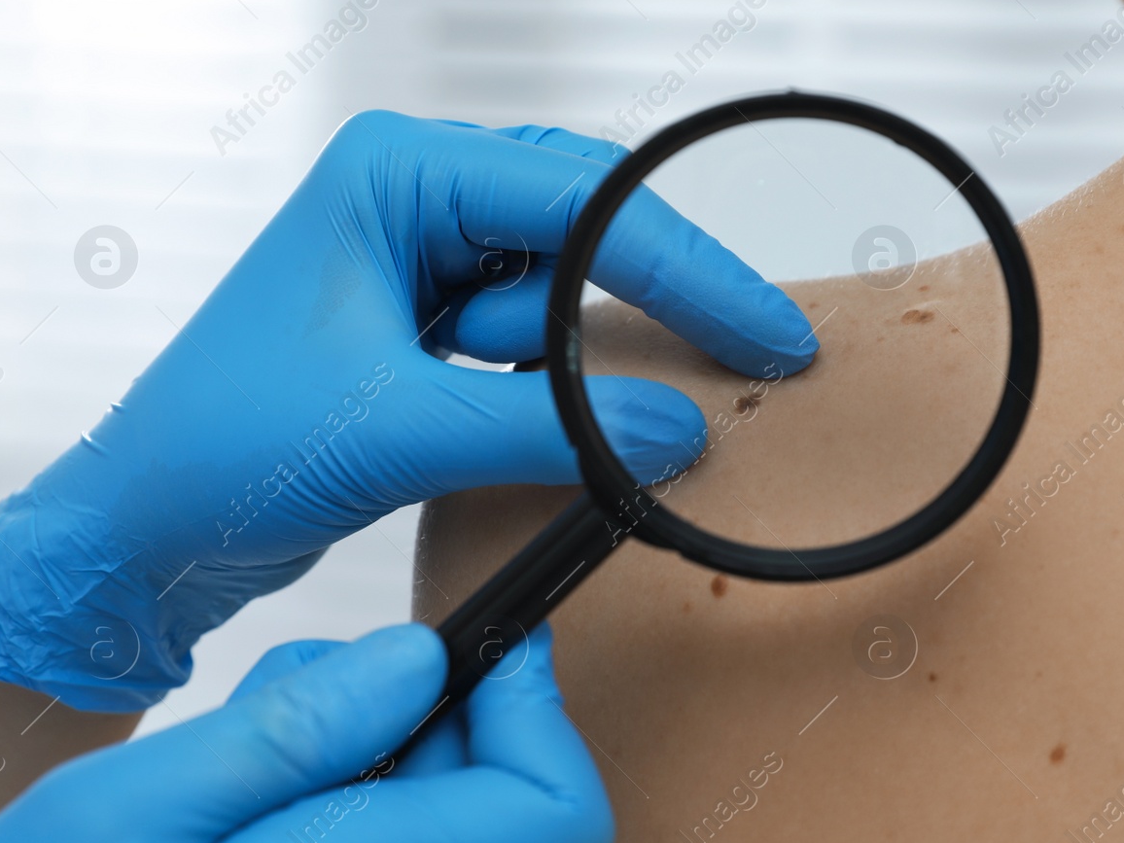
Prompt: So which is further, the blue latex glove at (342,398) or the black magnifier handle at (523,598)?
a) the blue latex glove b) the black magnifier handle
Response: a)

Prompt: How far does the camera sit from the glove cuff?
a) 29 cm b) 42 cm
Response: a)

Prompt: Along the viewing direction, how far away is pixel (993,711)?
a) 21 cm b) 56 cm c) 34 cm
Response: a)

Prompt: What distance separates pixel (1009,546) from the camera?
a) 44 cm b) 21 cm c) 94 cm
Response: b)

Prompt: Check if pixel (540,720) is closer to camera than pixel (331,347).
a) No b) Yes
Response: b)

